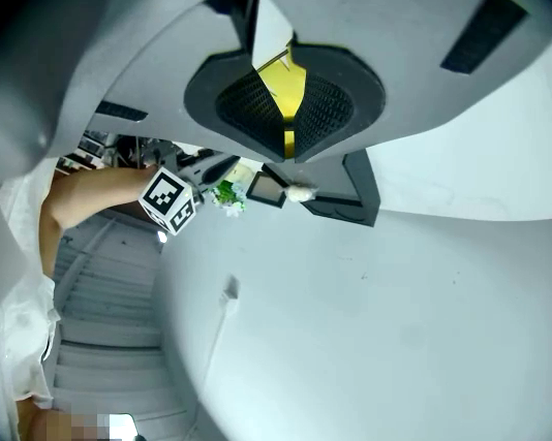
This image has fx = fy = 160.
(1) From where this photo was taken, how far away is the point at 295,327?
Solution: 0.464 m
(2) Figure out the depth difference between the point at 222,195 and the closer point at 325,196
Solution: 0.176 m
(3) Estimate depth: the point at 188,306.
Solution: 1.008 m
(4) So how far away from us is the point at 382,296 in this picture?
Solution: 0.339 m
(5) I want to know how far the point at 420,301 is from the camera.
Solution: 0.272 m
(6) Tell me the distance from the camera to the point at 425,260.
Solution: 0.300 m
